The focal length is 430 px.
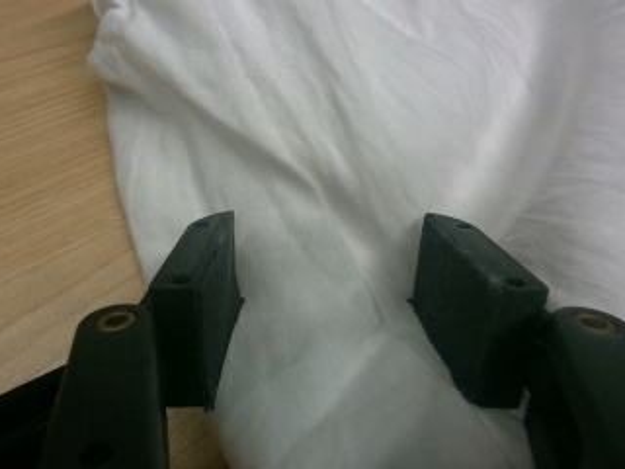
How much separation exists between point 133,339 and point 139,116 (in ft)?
0.286

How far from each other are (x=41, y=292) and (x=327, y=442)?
0.266 feet

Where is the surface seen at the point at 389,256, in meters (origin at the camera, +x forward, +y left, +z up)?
(0.110, -0.020, -0.006)

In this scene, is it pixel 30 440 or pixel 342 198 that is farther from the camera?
pixel 342 198

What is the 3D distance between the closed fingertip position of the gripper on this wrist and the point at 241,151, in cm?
4.1

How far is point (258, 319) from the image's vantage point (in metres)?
0.097

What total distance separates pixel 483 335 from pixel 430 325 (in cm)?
1.9

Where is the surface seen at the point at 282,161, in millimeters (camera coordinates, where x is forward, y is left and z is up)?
(121, 9, 21)

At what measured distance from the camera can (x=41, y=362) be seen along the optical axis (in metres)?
0.098

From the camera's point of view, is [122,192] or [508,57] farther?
[508,57]

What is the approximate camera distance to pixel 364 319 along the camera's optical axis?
0.321ft

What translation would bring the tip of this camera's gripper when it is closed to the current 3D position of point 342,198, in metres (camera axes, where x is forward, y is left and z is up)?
(0.005, -0.005, 0.018)

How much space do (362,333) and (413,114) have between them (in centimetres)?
8.2

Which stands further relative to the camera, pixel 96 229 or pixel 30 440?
pixel 96 229

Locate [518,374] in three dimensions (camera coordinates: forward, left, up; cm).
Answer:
(7.6, -3.6, -2.5)

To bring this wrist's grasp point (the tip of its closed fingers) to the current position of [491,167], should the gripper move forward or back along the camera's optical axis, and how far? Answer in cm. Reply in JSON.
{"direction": "forward", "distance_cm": 2.9}

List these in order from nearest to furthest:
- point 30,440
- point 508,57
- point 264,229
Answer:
point 30,440
point 264,229
point 508,57

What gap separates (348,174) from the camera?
122mm

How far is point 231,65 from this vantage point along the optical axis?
136 millimetres

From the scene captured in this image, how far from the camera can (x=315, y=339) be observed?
95 millimetres

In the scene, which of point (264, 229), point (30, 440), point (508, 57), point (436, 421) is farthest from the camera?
point (508, 57)

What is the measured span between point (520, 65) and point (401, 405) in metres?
0.151

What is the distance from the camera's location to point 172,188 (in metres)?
0.114

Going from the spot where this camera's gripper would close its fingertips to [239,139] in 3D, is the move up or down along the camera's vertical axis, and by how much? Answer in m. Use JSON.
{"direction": "up", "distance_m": 0.035}

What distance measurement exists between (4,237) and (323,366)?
0.309ft

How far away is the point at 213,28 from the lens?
0.139m

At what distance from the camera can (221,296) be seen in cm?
8.4
